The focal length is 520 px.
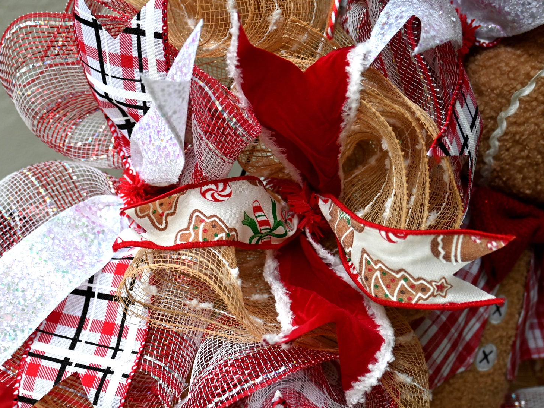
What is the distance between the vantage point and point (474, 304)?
0.35 meters

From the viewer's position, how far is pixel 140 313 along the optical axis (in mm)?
403

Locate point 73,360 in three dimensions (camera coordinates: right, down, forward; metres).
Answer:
(-0.16, 0.12, 0.41)

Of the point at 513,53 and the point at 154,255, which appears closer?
the point at 154,255

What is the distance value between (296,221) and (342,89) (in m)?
0.12

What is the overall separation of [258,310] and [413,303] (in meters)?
0.12

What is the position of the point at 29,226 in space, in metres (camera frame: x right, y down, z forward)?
(-0.22, 0.02, 0.46)

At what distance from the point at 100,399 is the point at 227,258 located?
0.15 m

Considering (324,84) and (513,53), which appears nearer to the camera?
(324,84)

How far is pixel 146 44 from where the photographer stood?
364 mm

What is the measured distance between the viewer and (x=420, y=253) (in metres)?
0.34

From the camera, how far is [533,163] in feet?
1.52

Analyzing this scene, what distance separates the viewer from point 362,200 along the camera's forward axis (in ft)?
1.41

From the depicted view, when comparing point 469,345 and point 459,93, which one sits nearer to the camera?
point 459,93

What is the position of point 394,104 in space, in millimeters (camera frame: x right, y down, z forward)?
(86, -70, 374)

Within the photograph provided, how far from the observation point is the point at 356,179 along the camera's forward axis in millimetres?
441

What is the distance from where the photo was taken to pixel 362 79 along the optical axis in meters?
0.36

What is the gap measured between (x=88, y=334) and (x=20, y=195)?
0.15 meters

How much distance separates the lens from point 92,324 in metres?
0.41

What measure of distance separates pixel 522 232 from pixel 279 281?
9.1 inches

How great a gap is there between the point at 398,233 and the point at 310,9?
23 cm
